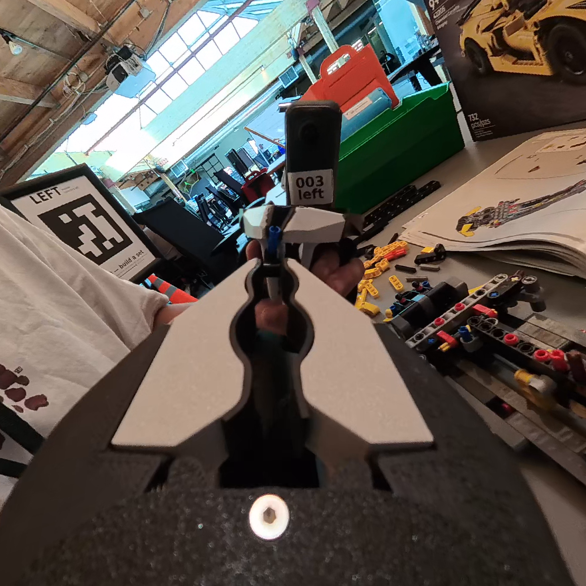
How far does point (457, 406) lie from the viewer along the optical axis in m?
0.07

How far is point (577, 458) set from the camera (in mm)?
139

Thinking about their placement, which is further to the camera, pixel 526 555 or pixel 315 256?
pixel 315 256

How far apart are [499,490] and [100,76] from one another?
5854mm

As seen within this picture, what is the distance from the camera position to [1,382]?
232 mm

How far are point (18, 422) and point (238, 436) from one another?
0.823 feet

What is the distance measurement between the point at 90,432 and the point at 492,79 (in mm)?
575

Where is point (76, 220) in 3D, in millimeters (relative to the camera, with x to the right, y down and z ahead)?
(-503, -167, 715)

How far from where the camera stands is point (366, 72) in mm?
1324

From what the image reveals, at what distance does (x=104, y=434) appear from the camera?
0.06 m

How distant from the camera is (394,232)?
447 mm

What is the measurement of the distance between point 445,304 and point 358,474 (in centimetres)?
21.5

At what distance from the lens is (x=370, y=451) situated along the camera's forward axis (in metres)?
0.06

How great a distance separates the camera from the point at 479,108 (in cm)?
48.4

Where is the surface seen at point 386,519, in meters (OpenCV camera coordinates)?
(0.014, 0.035, 0.050)

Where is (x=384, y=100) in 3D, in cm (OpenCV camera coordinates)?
(32.5, -69.5, 118.9)

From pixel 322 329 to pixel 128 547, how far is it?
2.54 inches

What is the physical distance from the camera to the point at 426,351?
0.21 m

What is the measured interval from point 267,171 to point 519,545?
3164 millimetres
